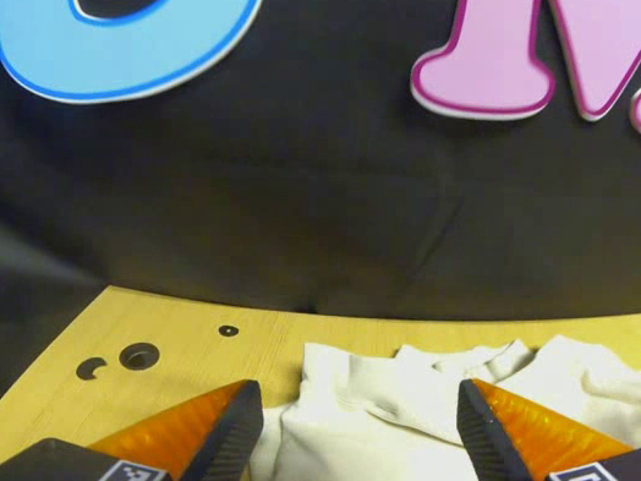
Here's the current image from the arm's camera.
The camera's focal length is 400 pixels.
farther from camera: the surface at [155, 17] or the surface at [74, 182]? Reply in plain English.
=> As for the surface at [155, 17] and the surface at [74, 182], the farther away is the surface at [74, 182].
Please estimate how far the white garment at [381, 452] lies from the surface at [155, 17]. Reply in plain English.
=> Measured point to point, the white garment at [381, 452] and the surface at [155, 17] are 43.2 centimeters apart.
How far off is the white garment at [381, 452] from whoever took this picture? Reply in plain English.
=> The scene depth at the white garment at [381, 452] is 26.4 centimeters.
For this image, determine the depth of the surface at [56, 360]. Reply in plain English.
=> Seen from the camera, the surface at [56, 360] lies at a depth of 39.8 centimeters.
Which is nearer in depth, the surface at [40, 114] or the surface at [437, 81]? Reply in plain English.
=> Out of the surface at [40, 114] and the surface at [437, 81], closest to the camera is the surface at [437, 81].
